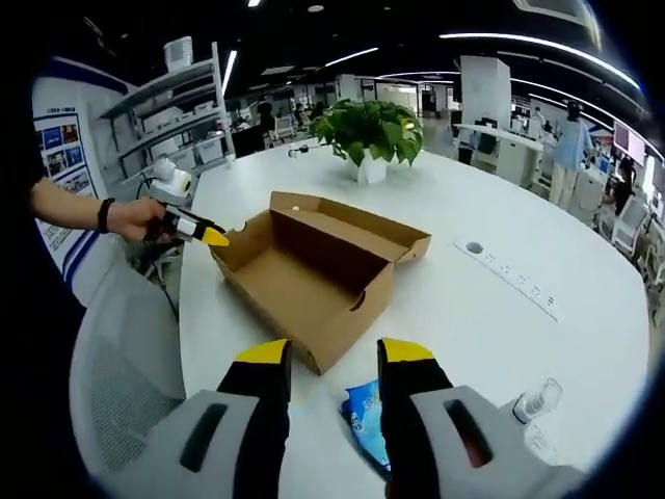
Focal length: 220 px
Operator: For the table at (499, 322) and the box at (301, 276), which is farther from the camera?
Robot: box
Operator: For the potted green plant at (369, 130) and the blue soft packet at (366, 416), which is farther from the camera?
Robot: potted green plant
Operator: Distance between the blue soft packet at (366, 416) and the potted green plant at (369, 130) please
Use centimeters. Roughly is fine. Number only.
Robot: 66
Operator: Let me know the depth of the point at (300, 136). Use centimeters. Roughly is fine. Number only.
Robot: 501
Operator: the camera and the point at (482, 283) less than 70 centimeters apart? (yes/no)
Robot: Yes
